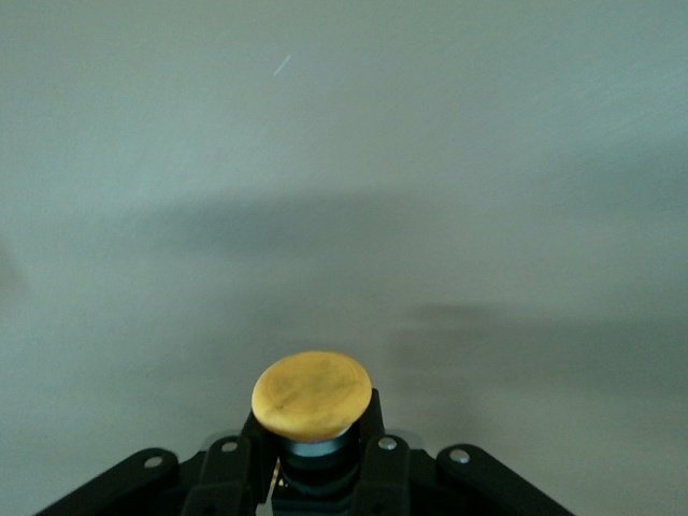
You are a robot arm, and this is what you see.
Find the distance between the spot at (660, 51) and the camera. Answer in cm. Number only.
17.5
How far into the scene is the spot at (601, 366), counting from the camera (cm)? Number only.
20.7
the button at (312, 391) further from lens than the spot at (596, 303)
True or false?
False.
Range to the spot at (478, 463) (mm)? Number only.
106
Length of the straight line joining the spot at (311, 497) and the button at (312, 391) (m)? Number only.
0.034
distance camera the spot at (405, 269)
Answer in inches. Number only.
8.7
